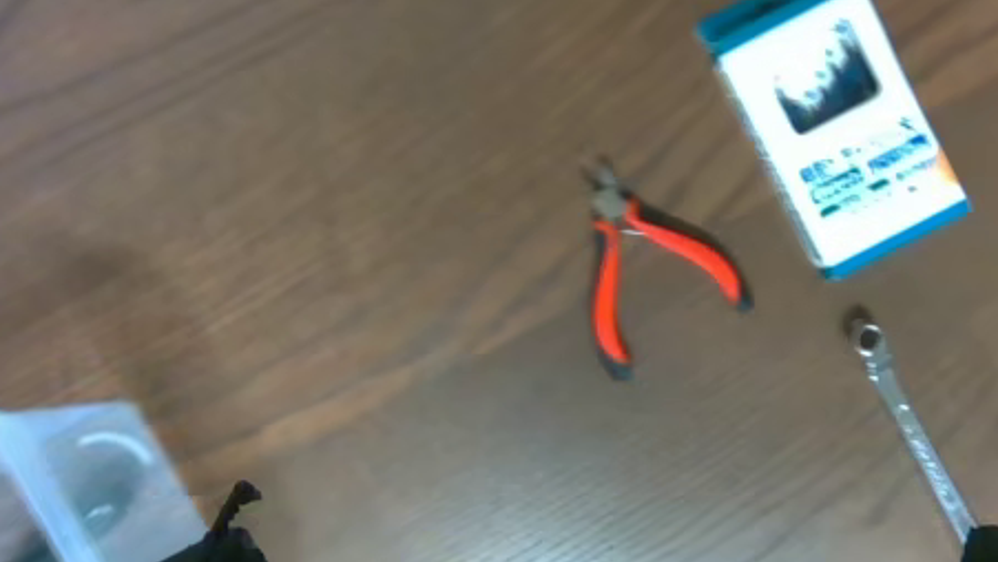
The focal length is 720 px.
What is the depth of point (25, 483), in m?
0.28
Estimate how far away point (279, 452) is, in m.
0.38
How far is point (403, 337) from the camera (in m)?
0.38
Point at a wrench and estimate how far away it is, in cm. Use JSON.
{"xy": [866, 335], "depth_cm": 36.9}
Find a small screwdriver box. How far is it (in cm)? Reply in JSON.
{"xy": [797, 40], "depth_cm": 34.9}
